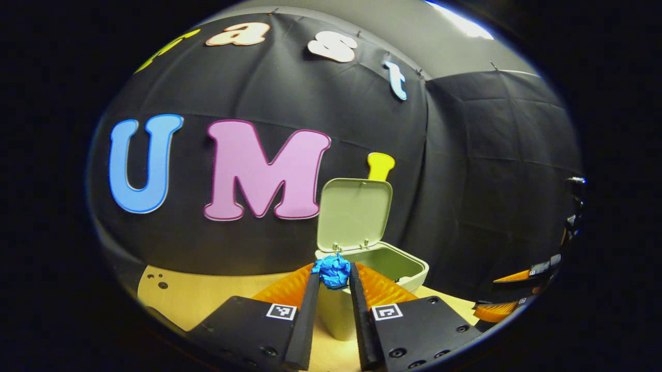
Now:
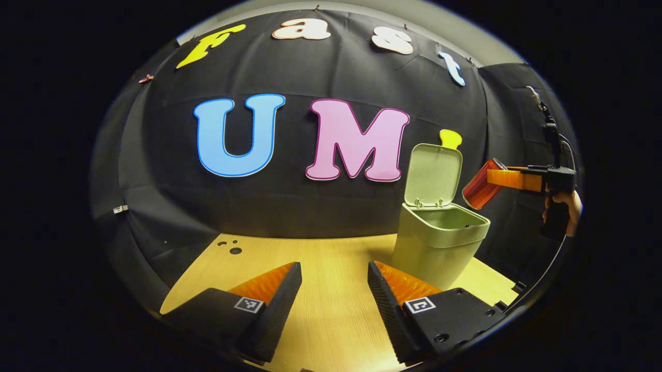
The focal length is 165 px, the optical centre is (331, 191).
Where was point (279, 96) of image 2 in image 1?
[177, 118]
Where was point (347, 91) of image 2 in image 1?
[255, 109]
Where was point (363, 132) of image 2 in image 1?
[269, 162]
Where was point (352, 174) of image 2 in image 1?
[259, 213]
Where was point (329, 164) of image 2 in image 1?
[229, 202]
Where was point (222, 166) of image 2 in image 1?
[127, 200]
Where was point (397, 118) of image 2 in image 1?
[314, 142]
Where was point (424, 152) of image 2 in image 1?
[342, 188]
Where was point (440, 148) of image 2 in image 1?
[363, 181]
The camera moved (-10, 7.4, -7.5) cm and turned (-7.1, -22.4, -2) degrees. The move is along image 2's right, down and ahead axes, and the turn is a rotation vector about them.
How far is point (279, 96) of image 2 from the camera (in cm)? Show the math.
Same point in image 1: (177, 118)
Lens distortion: too large to triangulate
Depth by eye ≈ 42.2 cm
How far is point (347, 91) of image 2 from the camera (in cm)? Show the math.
Same point in image 1: (255, 109)
Lens distortion: too large to triangulate
Depth by eye ≈ 45.0 cm
